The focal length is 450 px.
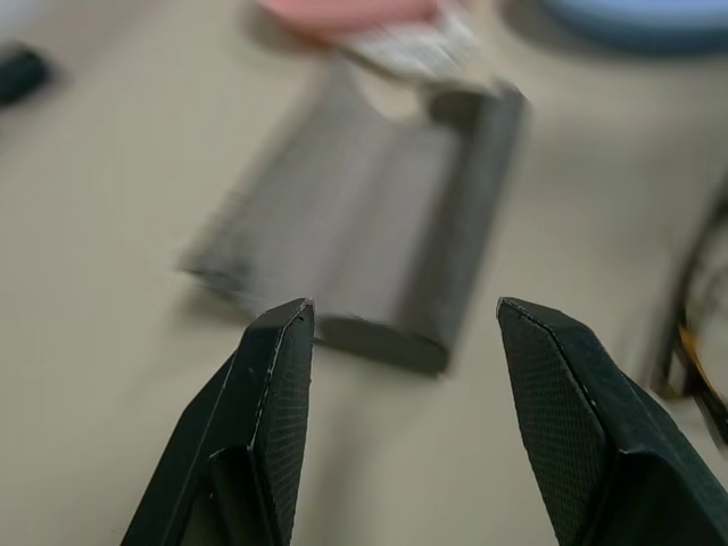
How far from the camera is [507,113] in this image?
232mm

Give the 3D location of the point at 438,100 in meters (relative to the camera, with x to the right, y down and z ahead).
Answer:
(0.044, -0.104, 0.268)

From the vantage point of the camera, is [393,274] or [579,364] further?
[393,274]

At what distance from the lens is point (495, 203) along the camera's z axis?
216mm

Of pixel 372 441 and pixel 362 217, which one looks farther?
pixel 362 217

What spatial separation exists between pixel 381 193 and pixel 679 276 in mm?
142

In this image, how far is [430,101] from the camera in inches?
10.86

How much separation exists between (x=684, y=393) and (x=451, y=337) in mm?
84

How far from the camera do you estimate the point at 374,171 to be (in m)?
0.255

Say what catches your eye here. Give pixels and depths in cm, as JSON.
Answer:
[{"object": "case", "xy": [377, 228], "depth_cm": 23.0}]

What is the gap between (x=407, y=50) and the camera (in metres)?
0.297

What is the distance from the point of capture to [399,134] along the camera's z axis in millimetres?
270

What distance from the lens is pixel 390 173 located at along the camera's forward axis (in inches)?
9.89

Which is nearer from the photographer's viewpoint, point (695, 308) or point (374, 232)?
point (695, 308)

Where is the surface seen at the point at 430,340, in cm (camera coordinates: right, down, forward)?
(2.3, 2.4, 15.8)

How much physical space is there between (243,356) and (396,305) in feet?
0.431

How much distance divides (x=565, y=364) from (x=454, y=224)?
12.2 centimetres

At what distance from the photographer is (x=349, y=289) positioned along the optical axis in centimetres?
21.0
